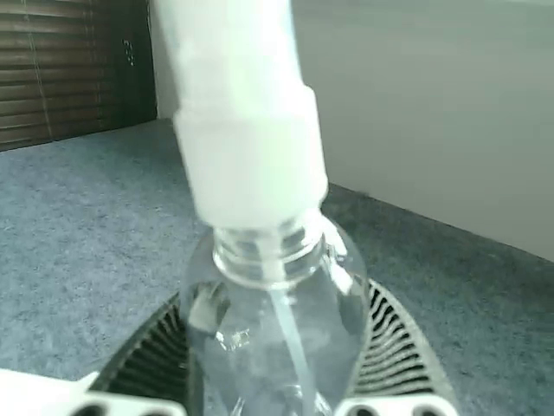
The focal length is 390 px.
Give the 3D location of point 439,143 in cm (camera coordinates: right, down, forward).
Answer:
(21.9, -9.4, 56.5)

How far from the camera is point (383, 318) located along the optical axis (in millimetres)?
98

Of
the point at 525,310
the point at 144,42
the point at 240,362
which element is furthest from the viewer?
the point at 144,42

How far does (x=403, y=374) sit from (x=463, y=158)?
0.53 meters

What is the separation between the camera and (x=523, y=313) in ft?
1.28

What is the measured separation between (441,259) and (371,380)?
1.330 ft

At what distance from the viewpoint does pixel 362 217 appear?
1.723 feet

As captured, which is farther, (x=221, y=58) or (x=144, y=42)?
(x=144, y=42)

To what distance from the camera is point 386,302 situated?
0.330 ft

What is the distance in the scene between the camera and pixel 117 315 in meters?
0.35

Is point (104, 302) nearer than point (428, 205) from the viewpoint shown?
Yes

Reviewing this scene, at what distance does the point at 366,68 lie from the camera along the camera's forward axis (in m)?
0.59

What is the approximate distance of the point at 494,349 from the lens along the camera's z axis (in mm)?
344

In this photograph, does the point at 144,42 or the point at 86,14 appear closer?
the point at 86,14

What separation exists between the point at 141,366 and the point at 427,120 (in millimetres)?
558

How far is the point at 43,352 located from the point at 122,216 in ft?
0.68

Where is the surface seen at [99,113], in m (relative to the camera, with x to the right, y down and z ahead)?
(-0.375, -0.191, 0.785)

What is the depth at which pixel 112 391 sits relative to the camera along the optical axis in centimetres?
7.6

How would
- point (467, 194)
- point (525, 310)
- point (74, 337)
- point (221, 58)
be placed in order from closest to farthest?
point (221, 58) < point (74, 337) < point (525, 310) < point (467, 194)

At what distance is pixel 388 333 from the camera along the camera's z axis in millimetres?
94

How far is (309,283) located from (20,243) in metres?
0.45

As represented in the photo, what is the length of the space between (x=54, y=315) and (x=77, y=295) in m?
0.03

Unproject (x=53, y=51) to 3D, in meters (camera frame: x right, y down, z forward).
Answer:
(-0.406, -0.271, 0.677)
